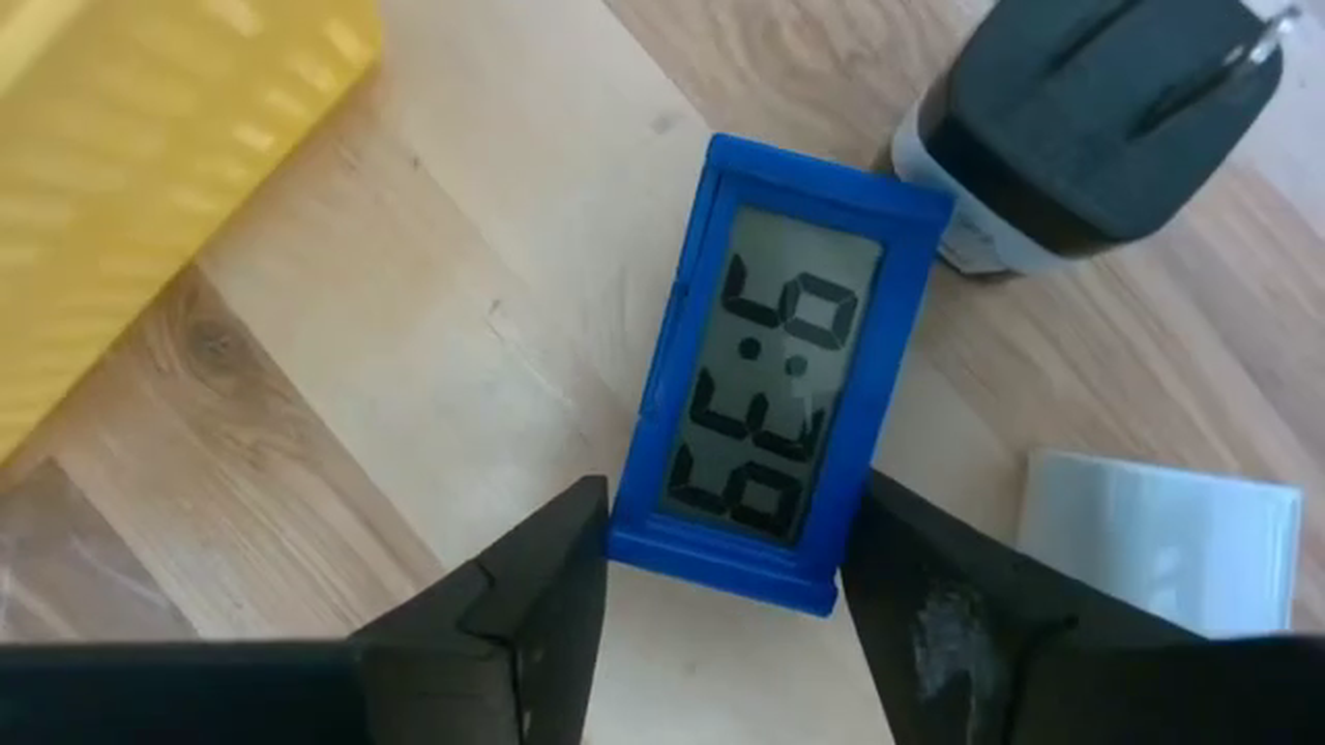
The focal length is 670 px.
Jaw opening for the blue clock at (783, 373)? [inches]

1.3in

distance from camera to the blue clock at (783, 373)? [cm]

9.7cm

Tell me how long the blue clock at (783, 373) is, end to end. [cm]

6.2cm

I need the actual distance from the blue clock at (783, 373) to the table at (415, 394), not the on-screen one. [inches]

2.7in

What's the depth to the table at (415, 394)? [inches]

4.8in

